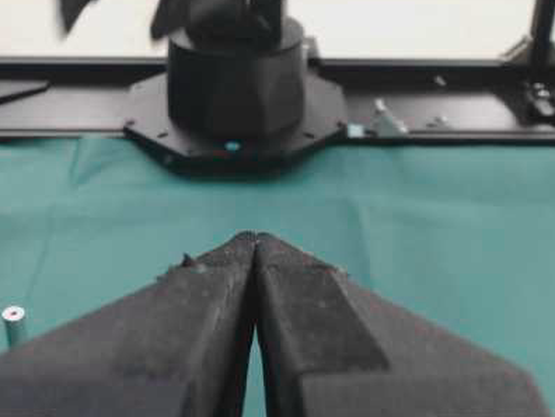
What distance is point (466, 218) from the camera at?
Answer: Looks like 62.8 cm.
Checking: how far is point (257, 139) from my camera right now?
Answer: The depth is 66.5 cm.
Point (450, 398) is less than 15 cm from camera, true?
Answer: yes
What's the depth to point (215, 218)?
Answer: 60.2 cm.
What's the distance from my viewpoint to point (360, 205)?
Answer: 62.9 cm or so.
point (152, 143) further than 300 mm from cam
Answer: yes
